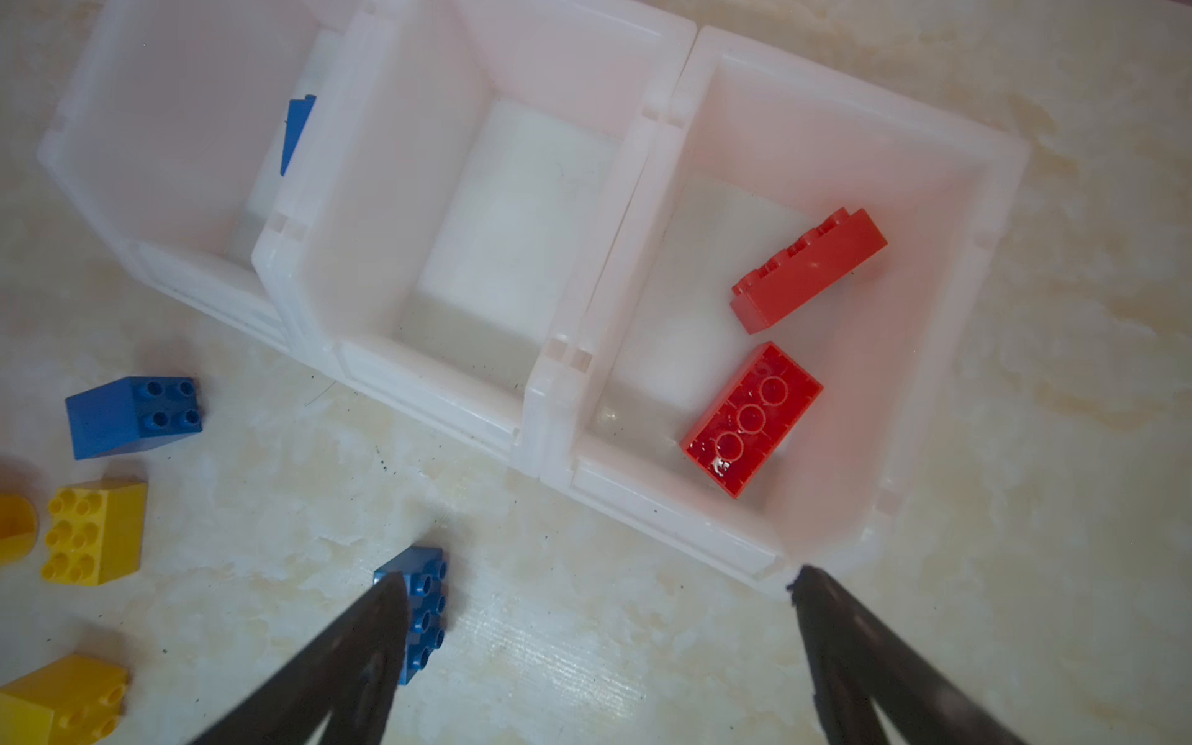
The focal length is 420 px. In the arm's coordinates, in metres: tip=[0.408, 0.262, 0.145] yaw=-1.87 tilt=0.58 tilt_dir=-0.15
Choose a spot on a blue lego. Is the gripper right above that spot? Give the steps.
Blue lego: pixel (130, 415)
Spot straight below the gripper: (616, 501)
Error right in the image: about -0.253 m
Error up in the image: about 0.035 m
Image right, in the arm's axes = (cos(yaw), sin(yaw)) = (cos(-1.87), sin(-1.87)) = (-0.295, -0.956)
Image up, in the arm's axes = (-sin(yaw), cos(yaw)) = (0.956, -0.295)
Move = error right * image right + error up * image up = -0.253 * (-0.295, -0.956) + 0.035 * (0.956, -0.295) = (0.108, 0.232) m
New position = tip + move = (0.408, 0.262) + (0.108, 0.232) = (0.516, 0.494) m
Distance to move = sqrt(0.108^2 + 0.232^2) = 0.256 m
Lined up (within 0.02 m)? 0.256 >= 0.02, so no
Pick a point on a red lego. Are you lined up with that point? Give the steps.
Red lego: pixel (772, 389)
Spot straight below the gripper: (616, 501)
Error right in the image: about 0.073 m
Error up in the image: about 0.045 m
Image right, in the arm's axes = (cos(yaw), sin(yaw)) = (cos(-1.87), sin(-1.87)) = (-0.295, -0.956)
Image up, in the arm's axes = (-sin(yaw), cos(yaw)) = (0.956, -0.295)
Move = error right * image right + error up * image up = 0.073 * (-0.295, -0.956) + 0.045 * (0.956, -0.295) = (0.021, -0.083) m
New position = tip + move = (0.408, 0.262) + (0.021, -0.083) = (0.429, 0.179) m
Distance to move = sqrt(0.021^2 + (-0.083)^2) = 0.086 m
Lined up (within 0.02 m)? 0.086 >= 0.02, so no
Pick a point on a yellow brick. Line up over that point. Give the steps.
Yellow brick: pixel (109, 560)
Spot straight below the gripper: (616, 501)
Error right in the image: about -0.284 m
Error up in the image: about -0.040 m
Image right, in the arm's axes = (cos(yaw), sin(yaw)) = (cos(-1.87), sin(-1.87)) = (-0.295, -0.956)
Image up, in the arm's axes = (-sin(yaw), cos(yaw)) = (0.956, -0.295)
Move = error right * image right + error up * image up = -0.284 * (-0.295, -0.956) + (-0.040) * (0.956, -0.295) = (0.046, 0.283) m
New position = tip + move = (0.408, 0.262) + (0.046, 0.283) = (0.454, 0.545) m
Distance to move = sqrt(0.046^2 + 0.283^2) = 0.287 m
Lined up already (within 0.02 m)? 0.287 >= 0.02, so no
